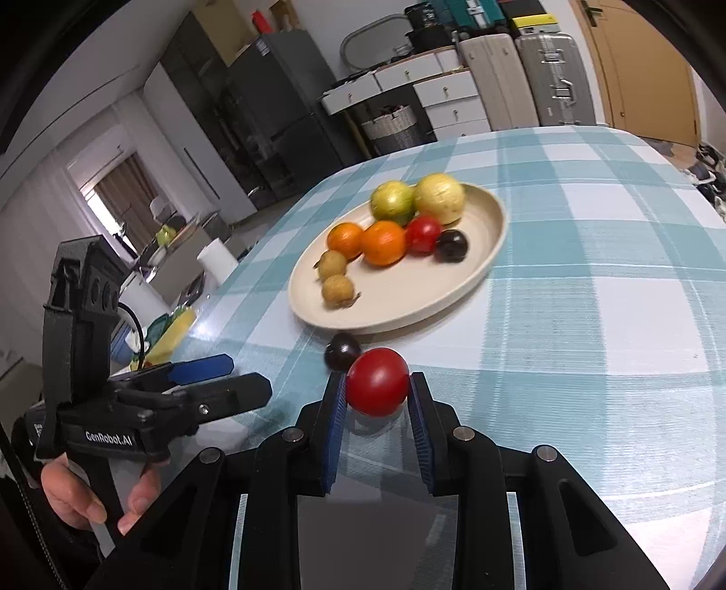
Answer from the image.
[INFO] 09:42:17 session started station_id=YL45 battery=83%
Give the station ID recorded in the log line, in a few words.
YL45
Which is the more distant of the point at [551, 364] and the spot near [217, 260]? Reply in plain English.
Of the point at [551, 364] and the spot near [217, 260], the camera is farther from the spot near [217, 260].
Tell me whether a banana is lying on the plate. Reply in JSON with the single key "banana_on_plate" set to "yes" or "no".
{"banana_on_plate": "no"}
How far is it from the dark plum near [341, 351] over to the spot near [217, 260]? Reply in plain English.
The dark plum near [341, 351] and the spot near [217, 260] sit about 552 mm from each other.
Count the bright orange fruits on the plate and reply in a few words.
Two orange fruits
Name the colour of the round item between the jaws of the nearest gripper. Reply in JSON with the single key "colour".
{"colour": "red"}
